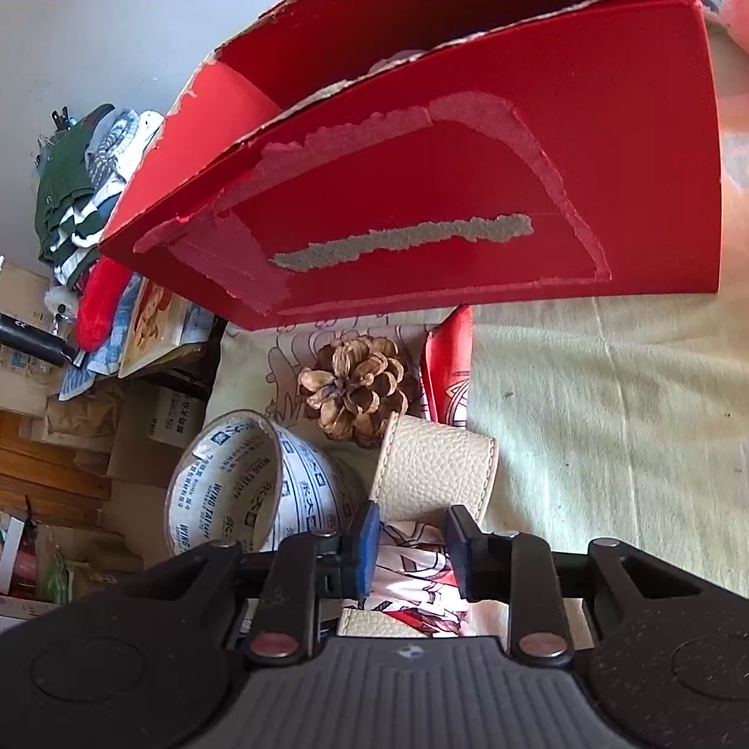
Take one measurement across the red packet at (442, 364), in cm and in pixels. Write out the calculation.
Physical span ≈ 2.1 cm
Endpoints: (420, 363), (470, 366)
Apparent span = sqrt((470 - 420)^2 + (366 - 363)^2) = 50 px
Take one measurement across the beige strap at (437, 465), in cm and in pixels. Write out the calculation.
Physical span ≈ 3.2 cm
Endpoints: (424, 522), (447, 426)
Apparent span = sqrt((447 - 424)^2 + (522 - 426)^2) = 99 px
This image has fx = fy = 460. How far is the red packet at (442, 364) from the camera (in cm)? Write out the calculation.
Distance = focal length * physical span / apparent span = 460 * 2.1 / 50 = 19.3 cm
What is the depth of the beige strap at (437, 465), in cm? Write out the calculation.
Distance = focal length * physical span / apparent span = 460 * 3.2 / 99 = 14.9 cm
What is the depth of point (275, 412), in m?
0.27
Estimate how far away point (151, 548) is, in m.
1.62
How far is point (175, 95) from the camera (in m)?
0.60
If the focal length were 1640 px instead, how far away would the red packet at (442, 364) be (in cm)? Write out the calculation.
Distance = focal length * physical span / apparent span = 1640 * 2.1 / 50 = 68.9 cm
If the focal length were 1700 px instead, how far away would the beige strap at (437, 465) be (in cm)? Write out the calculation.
Distance = focal length * physical span / apparent span = 1700 * 3.2 / 99 = 54.9 cm
